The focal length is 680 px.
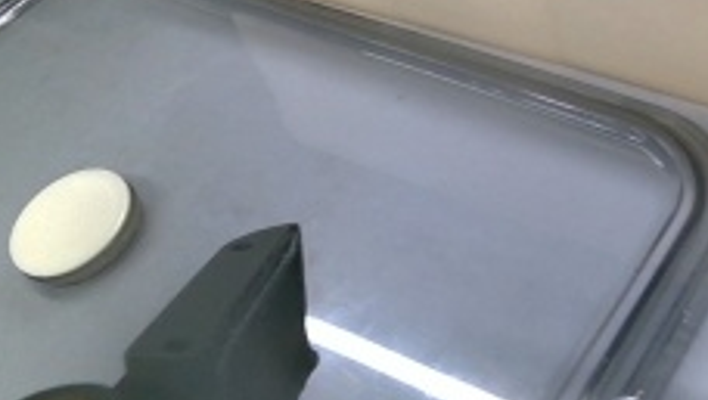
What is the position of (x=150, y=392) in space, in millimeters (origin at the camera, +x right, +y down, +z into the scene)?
(-20, 19, 70)

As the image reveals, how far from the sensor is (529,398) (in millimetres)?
127

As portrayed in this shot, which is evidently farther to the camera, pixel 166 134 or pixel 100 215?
pixel 166 134

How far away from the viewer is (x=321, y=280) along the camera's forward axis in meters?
0.164

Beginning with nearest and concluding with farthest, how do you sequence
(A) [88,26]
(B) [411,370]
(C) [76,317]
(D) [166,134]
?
(B) [411,370]
(C) [76,317]
(D) [166,134]
(A) [88,26]

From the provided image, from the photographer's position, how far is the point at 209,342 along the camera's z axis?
0.072 meters

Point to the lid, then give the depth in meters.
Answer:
(464, 181), 0.167 meters

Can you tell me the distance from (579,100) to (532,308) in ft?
0.200

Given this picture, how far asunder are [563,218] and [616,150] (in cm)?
2.3

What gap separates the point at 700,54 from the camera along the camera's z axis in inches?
5.53

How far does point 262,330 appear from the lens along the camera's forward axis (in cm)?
8.2

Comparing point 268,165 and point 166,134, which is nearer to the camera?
point 268,165

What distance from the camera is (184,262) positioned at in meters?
0.184

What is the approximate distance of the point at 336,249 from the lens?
0.551ft

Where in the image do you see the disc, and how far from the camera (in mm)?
(76,224), 197 mm

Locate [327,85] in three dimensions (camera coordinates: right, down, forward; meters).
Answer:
(-0.007, -0.035, 0.210)

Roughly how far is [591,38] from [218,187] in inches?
4.28

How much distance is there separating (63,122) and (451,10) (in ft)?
0.458

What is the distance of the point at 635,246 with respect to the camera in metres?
0.138
